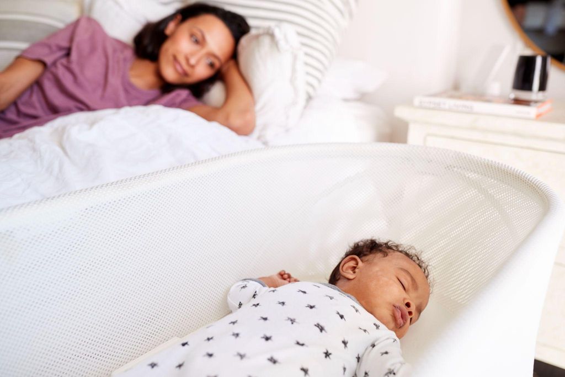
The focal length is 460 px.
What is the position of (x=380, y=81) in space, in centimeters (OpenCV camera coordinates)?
(29, -31, 137)

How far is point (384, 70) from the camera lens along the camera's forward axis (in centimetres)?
138

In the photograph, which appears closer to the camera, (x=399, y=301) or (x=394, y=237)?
(x=399, y=301)

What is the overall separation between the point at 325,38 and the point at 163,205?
32.2 inches

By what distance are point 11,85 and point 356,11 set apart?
3.19 ft

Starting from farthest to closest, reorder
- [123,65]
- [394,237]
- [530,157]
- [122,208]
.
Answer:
[123,65]
[530,157]
[394,237]
[122,208]

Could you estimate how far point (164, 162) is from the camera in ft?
2.68

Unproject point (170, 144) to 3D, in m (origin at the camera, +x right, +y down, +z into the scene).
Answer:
(-0.21, -0.08, 0.86)

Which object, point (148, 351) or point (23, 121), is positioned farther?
point (23, 121)

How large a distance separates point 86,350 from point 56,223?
0.18 m

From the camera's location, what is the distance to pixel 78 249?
1.80 feet

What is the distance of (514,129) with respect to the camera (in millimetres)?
988

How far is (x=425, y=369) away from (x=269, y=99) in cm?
87

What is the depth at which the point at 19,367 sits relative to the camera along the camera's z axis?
20.5 inches

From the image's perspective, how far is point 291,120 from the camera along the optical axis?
1105 mm

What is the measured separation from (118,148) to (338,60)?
82 cm

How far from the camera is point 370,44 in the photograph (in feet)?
4.67

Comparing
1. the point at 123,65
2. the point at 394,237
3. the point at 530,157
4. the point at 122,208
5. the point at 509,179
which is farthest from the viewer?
the point at 123,65

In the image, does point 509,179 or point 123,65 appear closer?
point 509,179

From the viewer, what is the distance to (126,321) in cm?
62

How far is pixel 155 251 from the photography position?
635mm

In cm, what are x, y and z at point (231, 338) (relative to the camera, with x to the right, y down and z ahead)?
(-6, 17, 54)

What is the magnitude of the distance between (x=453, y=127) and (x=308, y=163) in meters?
0.47
